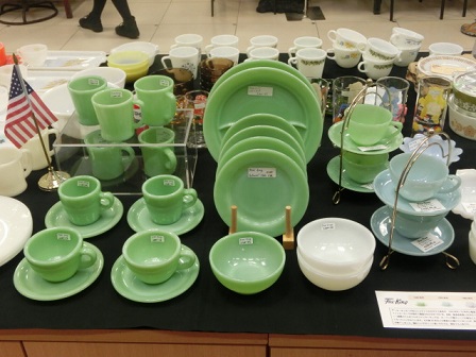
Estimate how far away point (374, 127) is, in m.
1.017
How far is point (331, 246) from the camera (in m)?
0.851
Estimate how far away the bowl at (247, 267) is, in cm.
88.8
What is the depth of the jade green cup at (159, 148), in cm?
114.7
